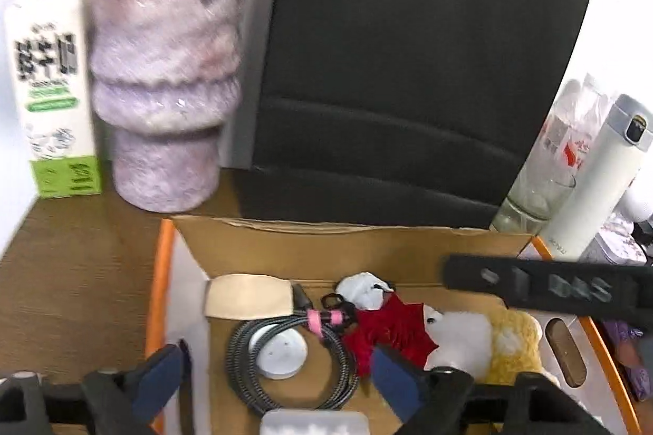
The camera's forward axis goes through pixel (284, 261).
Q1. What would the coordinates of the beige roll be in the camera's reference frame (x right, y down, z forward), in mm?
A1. (-22, 32, 287)

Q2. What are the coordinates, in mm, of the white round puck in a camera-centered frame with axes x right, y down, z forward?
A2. (2, 68, 265)

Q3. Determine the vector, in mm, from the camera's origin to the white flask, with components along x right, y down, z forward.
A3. (353, -79, 314)

